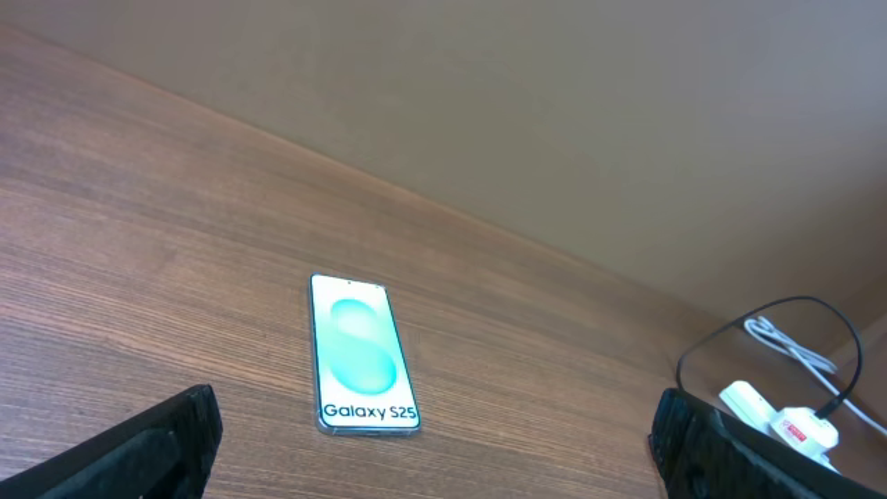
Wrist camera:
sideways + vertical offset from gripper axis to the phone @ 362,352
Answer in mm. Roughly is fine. 61 mm left, 143 mm down
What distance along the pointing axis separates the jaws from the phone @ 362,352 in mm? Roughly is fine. 197 mm
